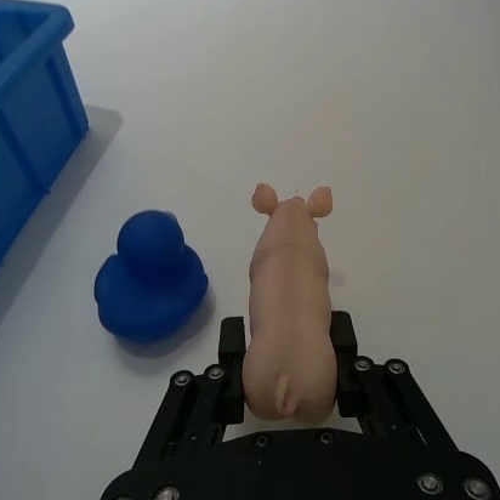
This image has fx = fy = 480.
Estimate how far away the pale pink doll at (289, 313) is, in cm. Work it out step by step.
Real size: about 7.5 cm
Edge pixels: (289, 199), (289, 419)
Size in the image = 419 - 199 = 220 px
Distance from the camera = focal length * real size / size in the image = 480 * 7.5 / 220 = 16.4 cm
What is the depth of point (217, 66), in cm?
33.6
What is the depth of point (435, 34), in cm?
36.4
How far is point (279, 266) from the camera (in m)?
0.161
